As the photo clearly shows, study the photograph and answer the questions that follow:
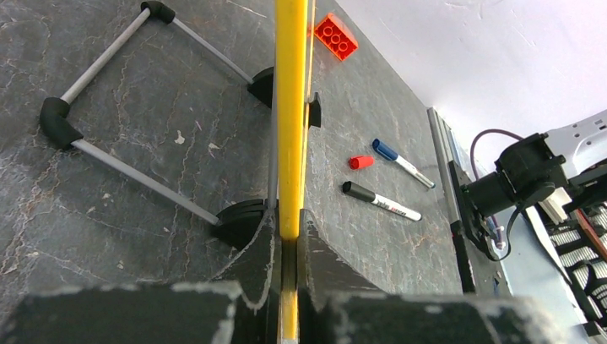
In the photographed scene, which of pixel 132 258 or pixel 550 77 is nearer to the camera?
pixel 132 258

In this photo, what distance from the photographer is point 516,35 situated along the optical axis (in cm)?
74.5

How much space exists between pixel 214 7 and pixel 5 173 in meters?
0.258

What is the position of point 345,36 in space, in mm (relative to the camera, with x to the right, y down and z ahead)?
(60, -192, 521)

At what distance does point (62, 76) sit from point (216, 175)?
3.90 inches

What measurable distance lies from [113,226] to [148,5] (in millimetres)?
173

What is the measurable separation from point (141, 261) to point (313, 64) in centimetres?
34.8

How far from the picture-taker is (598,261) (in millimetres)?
3440

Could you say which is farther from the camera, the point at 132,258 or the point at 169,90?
the point at 169,90

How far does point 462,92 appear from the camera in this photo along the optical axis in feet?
2.727

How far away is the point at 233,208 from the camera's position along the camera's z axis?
198 millimetres

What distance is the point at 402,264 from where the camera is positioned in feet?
1.161

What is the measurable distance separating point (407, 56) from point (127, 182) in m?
0.735

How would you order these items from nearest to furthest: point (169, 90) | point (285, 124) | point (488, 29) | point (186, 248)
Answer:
point (285, 124) → point (186, 248) → point (169, 90) → point (488, 29)

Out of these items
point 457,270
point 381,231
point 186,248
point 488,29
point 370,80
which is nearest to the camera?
point 186,248

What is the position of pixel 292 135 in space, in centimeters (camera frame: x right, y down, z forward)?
(-0.3, -0.9, 8.6)

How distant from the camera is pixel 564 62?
0.765 meters

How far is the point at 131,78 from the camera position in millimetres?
223

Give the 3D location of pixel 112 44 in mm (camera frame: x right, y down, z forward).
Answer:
(-118, -79, 222)

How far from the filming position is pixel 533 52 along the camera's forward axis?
0.762m

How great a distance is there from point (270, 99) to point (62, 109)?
0.167 m

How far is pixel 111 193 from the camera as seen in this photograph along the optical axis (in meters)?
0.175

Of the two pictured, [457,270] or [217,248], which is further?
[457,270]
